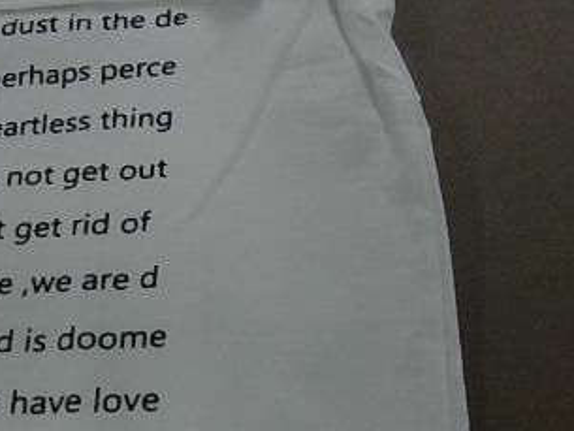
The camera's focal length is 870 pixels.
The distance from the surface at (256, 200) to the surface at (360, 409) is 87mm.
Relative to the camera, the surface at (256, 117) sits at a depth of 339mm.
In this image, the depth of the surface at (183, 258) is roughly 315mm.
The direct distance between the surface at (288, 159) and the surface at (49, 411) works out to 125mm.
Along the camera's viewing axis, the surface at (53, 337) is 307mm out.
